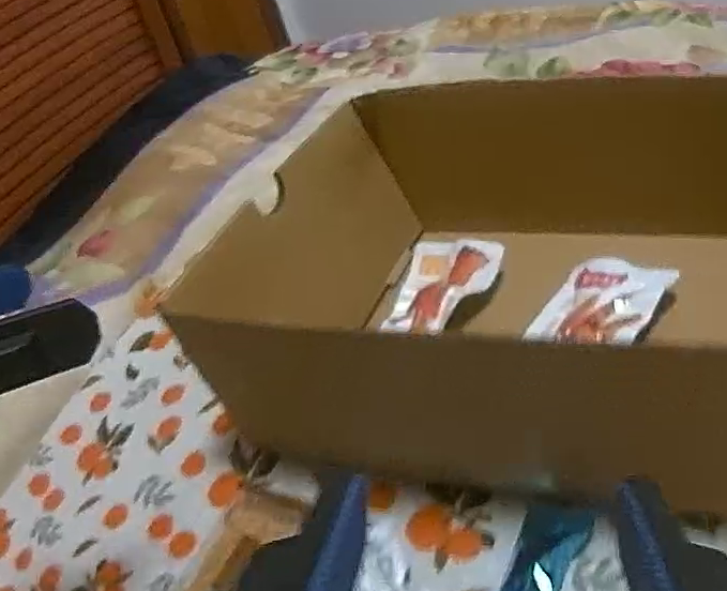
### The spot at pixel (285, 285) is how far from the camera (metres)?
Depth: 0.417 m.

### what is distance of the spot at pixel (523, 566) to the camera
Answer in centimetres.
About 27.6 cm from the camera.

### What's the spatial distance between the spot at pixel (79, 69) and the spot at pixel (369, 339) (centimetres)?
My estimate is 82.1 cm.

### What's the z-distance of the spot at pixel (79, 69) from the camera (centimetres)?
It's about 87.3 cm away.

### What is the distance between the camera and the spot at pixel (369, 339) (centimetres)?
Roughly 26.8 cm.

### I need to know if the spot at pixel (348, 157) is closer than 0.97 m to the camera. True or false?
true

